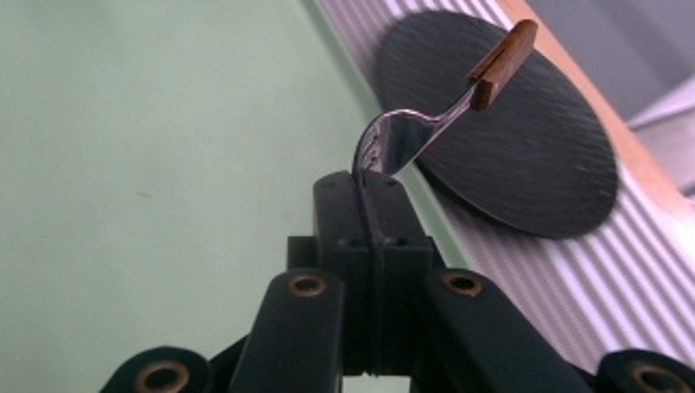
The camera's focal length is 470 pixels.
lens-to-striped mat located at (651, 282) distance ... 354 mm
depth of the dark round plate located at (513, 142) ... 351 mm
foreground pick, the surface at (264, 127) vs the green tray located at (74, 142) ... the green tray located at (74, 142)
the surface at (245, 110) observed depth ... 276 mm
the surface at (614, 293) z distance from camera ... 331 mm
